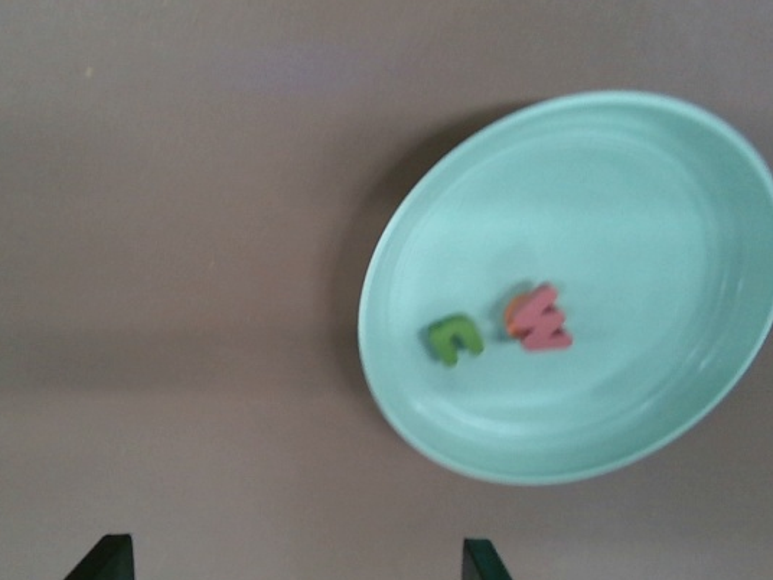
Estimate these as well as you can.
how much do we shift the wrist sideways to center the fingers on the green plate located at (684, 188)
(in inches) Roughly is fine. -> Right 7 inches
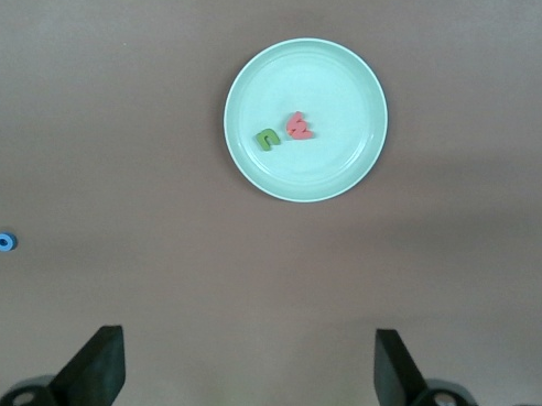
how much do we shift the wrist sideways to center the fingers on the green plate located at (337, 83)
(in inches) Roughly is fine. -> Right 3 inches
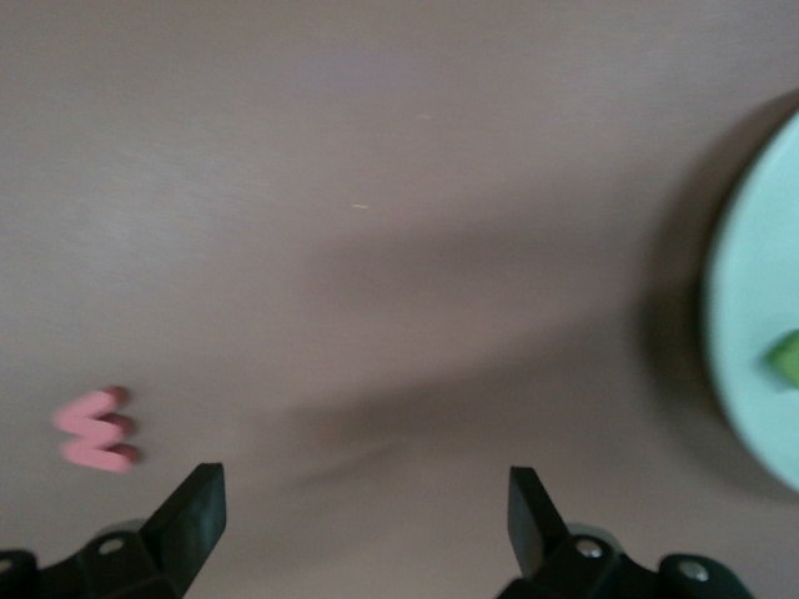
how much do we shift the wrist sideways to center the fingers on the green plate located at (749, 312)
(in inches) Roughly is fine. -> Right 6 inches
